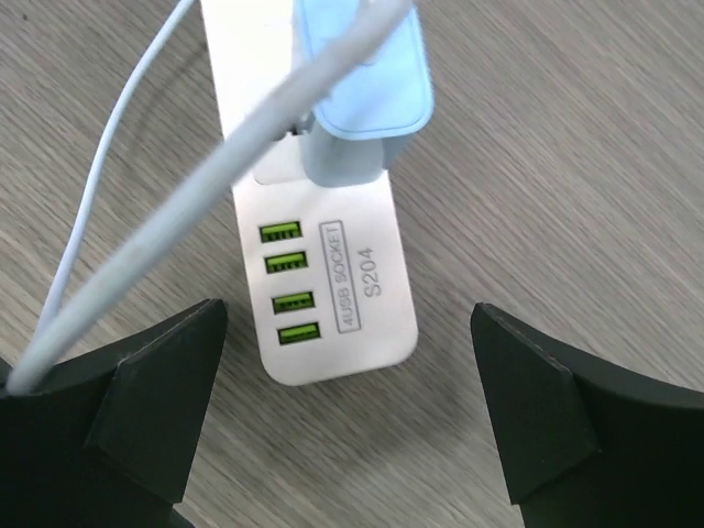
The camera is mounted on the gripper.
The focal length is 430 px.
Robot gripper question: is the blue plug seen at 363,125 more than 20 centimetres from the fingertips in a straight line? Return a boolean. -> False
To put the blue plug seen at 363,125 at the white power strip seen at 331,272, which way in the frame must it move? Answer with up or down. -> Down
